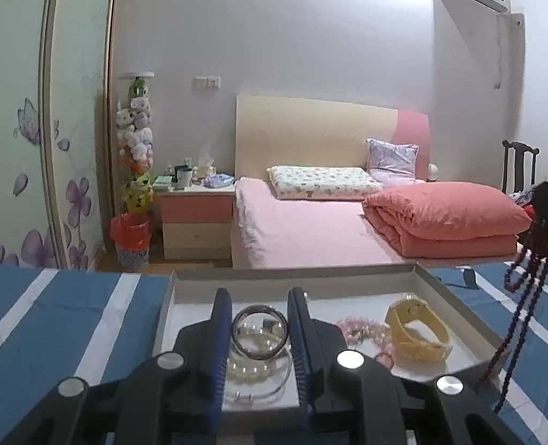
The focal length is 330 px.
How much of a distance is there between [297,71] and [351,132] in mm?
576

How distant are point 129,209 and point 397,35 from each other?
7.745ft

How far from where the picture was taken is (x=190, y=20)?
6.178 ft

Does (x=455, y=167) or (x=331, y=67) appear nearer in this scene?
(x=331, y=67)

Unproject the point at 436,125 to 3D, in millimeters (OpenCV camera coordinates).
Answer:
(1341, -789, 2402)

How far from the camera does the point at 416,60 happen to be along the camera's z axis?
221.1cm

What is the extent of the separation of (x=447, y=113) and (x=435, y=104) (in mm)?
158

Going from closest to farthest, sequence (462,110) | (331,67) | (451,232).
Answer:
(451,232)
(331,67)
(462,110)

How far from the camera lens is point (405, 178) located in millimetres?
2177

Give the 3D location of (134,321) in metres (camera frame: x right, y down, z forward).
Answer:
(-0.152, 0.109, 0.328)

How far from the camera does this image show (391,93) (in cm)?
226.5

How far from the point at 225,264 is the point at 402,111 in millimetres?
1697

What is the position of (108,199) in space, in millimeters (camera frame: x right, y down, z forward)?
(-1144, -160, 2081)

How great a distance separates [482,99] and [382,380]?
10.494 feet

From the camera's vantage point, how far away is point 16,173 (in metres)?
0.995

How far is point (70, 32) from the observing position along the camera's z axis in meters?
1.239

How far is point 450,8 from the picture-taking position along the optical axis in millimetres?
2097

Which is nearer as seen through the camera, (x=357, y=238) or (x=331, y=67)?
(x=357, y=238)

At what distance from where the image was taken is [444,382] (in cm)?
7.0

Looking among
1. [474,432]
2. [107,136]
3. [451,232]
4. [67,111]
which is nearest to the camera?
[474,432]

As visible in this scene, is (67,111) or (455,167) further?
(455,167)

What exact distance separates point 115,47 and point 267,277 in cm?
220.1

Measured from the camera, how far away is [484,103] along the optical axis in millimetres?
2418
